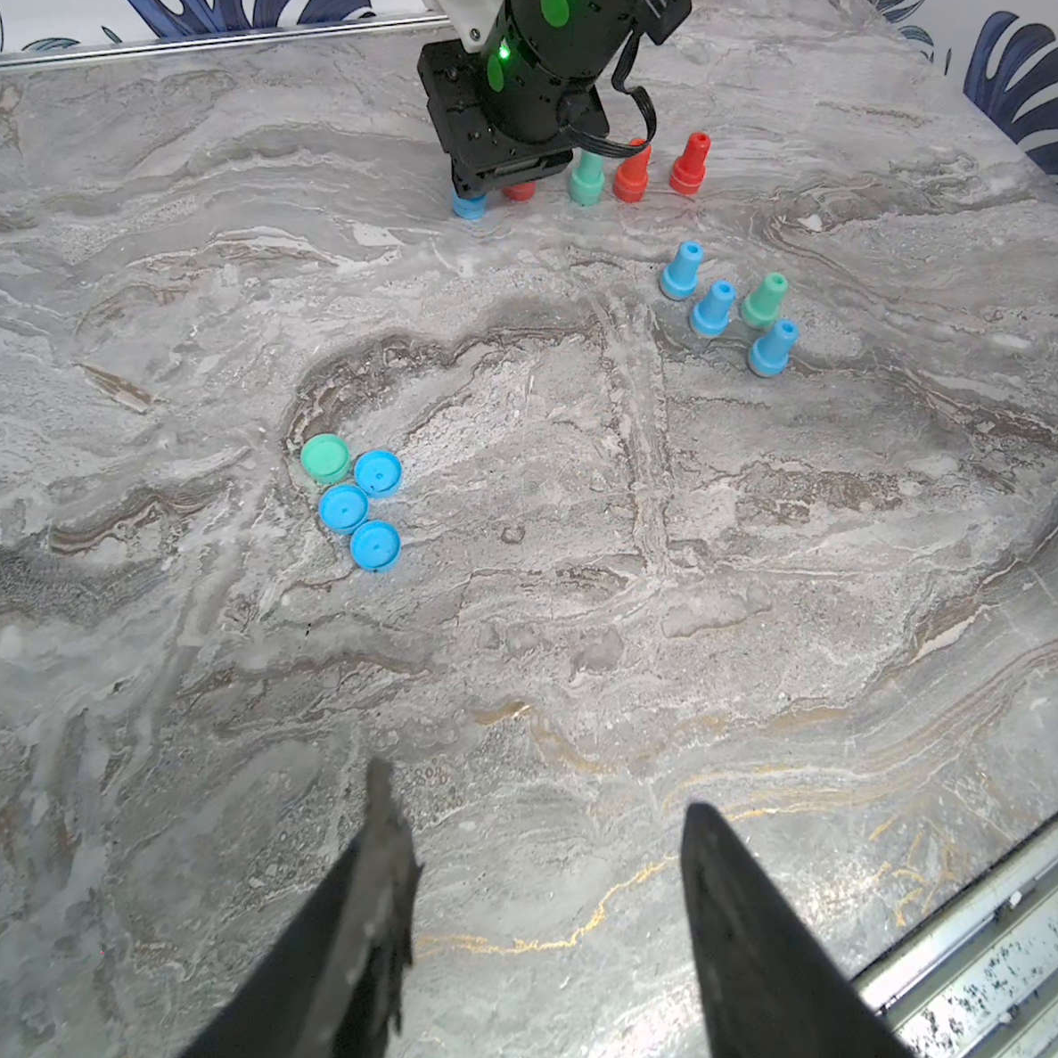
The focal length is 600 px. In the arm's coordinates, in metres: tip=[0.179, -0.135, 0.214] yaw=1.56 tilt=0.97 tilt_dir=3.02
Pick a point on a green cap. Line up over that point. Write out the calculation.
Green cap: at (325, 458)
Going straight down, the gripper lands at: (478, 841)
Gap right in the picture: about -0.095 m
Gap up in the picture: about 0.180 m
Picture right, in the arm's axes = (cos(yaw), sin(yaw)) = (cos(1.56), sin(1.56)) = (0.011, 1.000)
Picture up, in the arm's axes = (-sin(yaw), cos(yaw)) = (-1.000, 0.011)
Move = gap right * picture right + gap up * picture up = -0.095 * (0.011, 1.000) + 0.180 * (-1.000, 0.011) = (-0.181, -0.093) m
New position = tip + move = (0.179, -0.135) + (-0.181, -0.093) = (-0.002, -0.228) m
Distance to move = sqrt((-0.181)^2 + (-0.093)^2) = 0.203 m
Lined up to begin with (within 0.02 m)? 0.203 >= 0.02, so no
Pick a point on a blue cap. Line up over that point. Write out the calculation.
Blue cap: at (373, 540)
Going straight down, the gripper lands at: (478, 841)
Gap right in the picture: about -0.062 m
Gap up in the picture: about 0.134 m
Picture right, in the arm's axes = (cos(yaw), sin(yaw)) = (cos(1.56), sin(1.56)) = (0.011, 1.000)
Picture up, in the arm's axes = (-sin(yaw), cos(yaw)) = (-1.000, 0.011)
Move = gap right * picture right + gap up * picture up = -0.062 * (0.011, 1.000) + 0.134 * (-1.000, 0.011) = (-0.135, -0.061) m
New position = tip + move = (0.179, -0.135) + (-0.135, -0.061) = (0.044, -0.196) m
Distance to move = sqrt((-0.135)^2 + (-0.061)^2) = 0.148 m
Lined up to begin with (within 0.02 m)? 0.148 >= 0.02, so no
